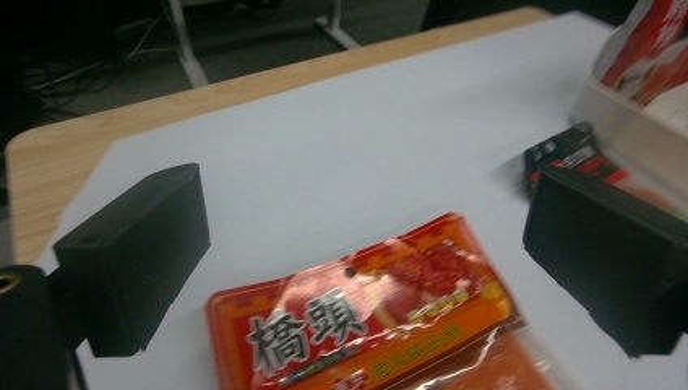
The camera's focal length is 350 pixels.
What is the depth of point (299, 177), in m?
0.30
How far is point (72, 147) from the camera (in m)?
0.32
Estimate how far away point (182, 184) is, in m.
0.08
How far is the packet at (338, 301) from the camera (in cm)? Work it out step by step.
Actual span ~ 18.6 cm
Edges: (208, 303), (511, 300)
Apparent span = sqrt((511 - 208)**2 + (303 - 300)**2) = 303 px
Distance from the camera = focal length * actual span / apparent span = 350 * 18.6 / 303 = 21.5 cm
